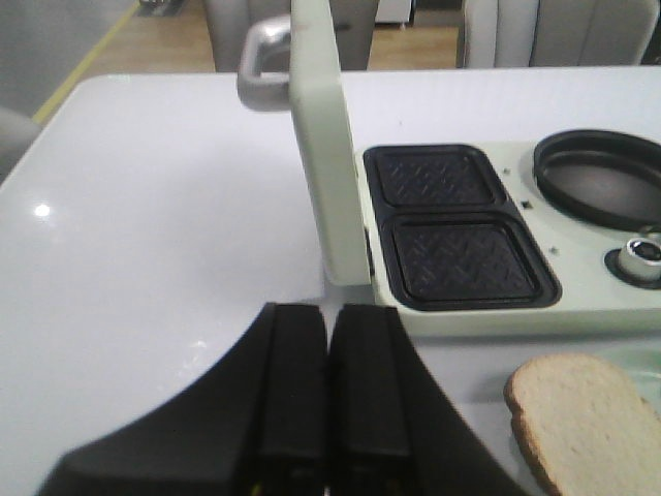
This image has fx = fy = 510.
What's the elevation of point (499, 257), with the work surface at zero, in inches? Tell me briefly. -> Its height is 2.1 inches.
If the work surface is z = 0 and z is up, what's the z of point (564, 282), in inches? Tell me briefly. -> Its height is 2.3 inches.
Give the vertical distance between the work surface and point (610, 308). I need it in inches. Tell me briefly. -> It's 2.3 inches up.
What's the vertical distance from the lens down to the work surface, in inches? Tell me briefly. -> The camera is at 14.1 inches.
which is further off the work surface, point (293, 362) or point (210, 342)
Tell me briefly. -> It's point (293, 362).
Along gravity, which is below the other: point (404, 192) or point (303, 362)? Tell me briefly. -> Point (404, 192) is lower.
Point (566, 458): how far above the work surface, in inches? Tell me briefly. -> It's 1.2 inches up.
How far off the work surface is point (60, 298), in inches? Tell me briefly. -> Its height is 0.0 inches.
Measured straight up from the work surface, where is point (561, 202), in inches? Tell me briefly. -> Its height is 2.6 inches.
